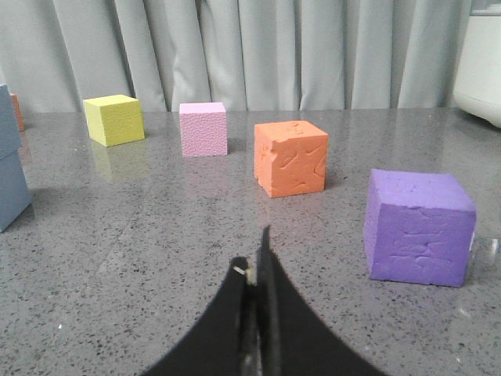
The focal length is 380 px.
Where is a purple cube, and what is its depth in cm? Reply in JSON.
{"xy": [419, 225], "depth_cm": 24.7}
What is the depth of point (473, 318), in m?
0.23
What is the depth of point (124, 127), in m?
0.57
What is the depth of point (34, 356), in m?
0.21
